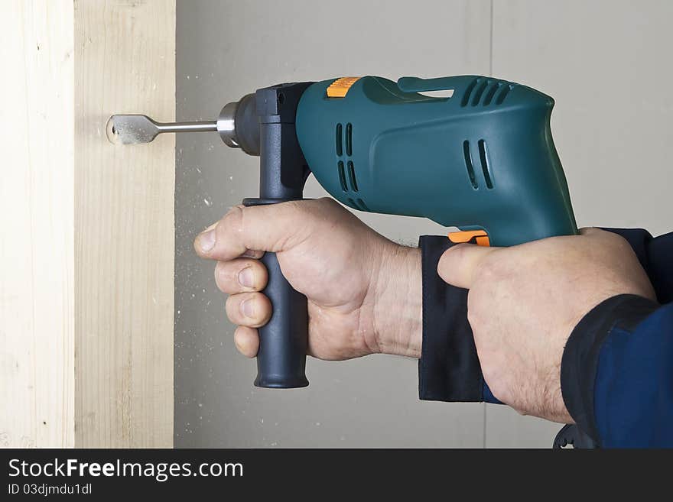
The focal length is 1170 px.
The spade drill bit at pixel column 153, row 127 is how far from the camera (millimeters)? The spade drill bit at pixel column 153, row 127 sits about 964 millimeters away.
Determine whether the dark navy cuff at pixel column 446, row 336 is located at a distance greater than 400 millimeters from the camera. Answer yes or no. yes
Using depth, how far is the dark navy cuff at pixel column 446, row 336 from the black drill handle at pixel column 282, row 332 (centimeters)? 13.8 centimeters or so.
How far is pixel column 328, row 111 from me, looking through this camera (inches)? Around 35.1 inches.
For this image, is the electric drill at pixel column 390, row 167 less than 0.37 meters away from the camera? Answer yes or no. no
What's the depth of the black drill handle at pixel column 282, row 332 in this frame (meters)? Looks like 0.945 meters.
